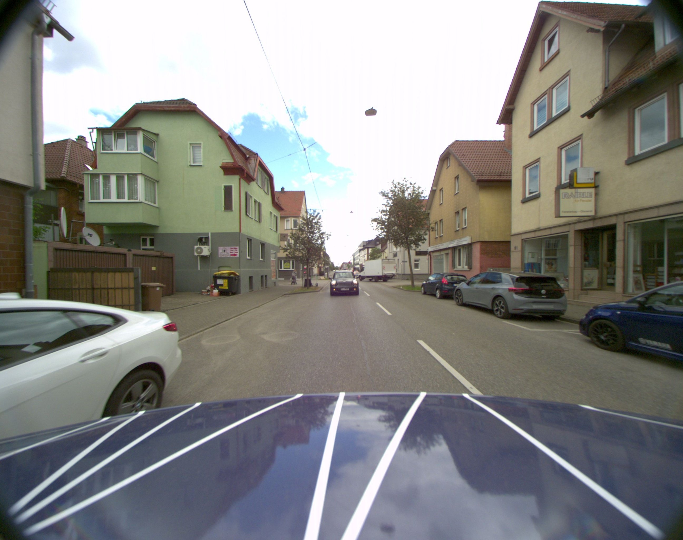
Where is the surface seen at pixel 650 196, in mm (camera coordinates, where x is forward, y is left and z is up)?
(7260, -9302, 2315)

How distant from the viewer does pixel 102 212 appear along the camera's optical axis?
13.8 meters

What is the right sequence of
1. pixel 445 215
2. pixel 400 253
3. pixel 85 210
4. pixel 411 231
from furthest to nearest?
pixel 400 253, pixel 445 215, pixel 411 231, pixel 85 210

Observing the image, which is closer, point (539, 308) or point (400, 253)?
point (539, 308)

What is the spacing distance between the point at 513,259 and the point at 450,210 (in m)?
8.81

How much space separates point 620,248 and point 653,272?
12.0ft

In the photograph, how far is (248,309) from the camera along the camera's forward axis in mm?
10682

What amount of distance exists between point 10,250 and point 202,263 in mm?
10761

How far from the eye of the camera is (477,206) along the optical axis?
16.4 meters

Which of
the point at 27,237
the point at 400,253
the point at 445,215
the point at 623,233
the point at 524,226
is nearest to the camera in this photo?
the point at 27,237

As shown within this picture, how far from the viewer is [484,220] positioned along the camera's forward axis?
52.8ft

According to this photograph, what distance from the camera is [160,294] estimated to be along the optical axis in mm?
8590

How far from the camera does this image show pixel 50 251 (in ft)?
25.5

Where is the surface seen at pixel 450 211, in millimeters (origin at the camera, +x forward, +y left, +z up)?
(20545, -9236, 5272)

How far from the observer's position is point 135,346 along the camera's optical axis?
8.08 feet

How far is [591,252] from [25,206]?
1802cm

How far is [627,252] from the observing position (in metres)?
7.88

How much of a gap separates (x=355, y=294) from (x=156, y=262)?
11.1 metres

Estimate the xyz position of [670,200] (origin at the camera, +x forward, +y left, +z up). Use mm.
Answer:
(6802, -9284, 2046)

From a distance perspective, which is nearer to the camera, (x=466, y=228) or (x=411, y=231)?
(x=466, y=228)

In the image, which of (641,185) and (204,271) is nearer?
(641,185)

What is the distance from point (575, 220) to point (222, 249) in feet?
58.4

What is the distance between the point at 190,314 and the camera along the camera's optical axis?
9070mm
